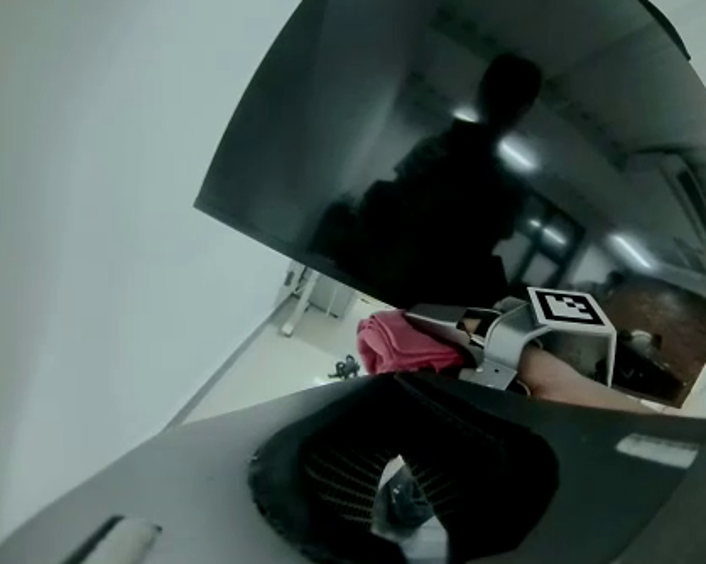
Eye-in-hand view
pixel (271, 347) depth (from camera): 161.0cm
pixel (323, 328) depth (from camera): 213.1cm
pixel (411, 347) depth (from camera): 25.4cm
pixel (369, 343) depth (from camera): 27.4cm
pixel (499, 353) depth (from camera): 18.6cm
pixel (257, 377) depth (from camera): 135.8cm
